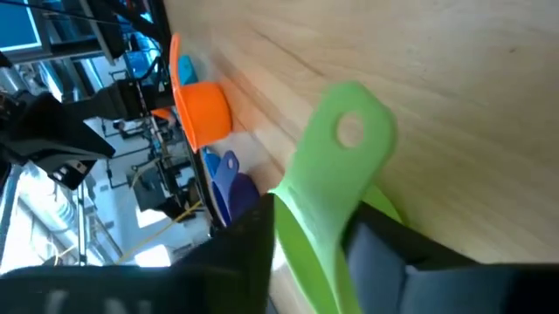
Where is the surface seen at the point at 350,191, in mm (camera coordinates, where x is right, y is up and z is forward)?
(25, -11, 101)

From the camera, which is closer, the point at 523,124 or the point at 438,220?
the point at 523,124

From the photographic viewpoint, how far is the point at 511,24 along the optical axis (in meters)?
0.081

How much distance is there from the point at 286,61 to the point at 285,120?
1.91 inches

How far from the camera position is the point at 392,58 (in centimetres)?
12.1

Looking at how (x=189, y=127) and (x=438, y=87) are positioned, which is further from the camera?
(x=189, y=127)

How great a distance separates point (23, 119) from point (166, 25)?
36.5cm

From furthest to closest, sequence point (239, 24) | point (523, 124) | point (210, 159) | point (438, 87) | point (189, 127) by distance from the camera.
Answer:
point (210, 159), point (189, 127), point (239, 24), point (438, 87), point (523, 124)

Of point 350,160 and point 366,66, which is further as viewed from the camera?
point 366,66

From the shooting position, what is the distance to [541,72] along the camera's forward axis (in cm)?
7.9

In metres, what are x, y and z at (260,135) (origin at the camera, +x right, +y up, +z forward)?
(-0.022, 0.025, 0.290)

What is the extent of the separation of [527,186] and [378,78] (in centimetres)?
7.1

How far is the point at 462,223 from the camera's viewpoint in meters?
0.115

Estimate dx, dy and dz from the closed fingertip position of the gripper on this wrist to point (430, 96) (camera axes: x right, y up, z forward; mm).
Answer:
(48, 44, 1)

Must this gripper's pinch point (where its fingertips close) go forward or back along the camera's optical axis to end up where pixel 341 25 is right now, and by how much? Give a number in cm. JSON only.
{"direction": "forward", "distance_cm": 3.2}

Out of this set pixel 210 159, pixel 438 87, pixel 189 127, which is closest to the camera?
pixel 438 87

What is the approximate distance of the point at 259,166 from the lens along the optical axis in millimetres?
323

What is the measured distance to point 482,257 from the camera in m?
0.112

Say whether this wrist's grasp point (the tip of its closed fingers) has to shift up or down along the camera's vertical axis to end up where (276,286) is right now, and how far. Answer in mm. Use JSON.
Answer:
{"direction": "down", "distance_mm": 178}

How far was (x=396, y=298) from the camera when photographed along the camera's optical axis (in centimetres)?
6.4

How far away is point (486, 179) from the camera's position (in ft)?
0.332

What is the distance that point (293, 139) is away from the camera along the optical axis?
0.228 metres

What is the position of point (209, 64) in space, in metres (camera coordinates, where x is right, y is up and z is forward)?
(-0.096, 0.126, 0.372)

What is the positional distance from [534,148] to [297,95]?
0.457ft

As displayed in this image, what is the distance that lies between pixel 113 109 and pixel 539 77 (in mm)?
673

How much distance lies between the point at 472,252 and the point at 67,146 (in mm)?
334

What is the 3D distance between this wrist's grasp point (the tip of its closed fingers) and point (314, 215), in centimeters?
0.4
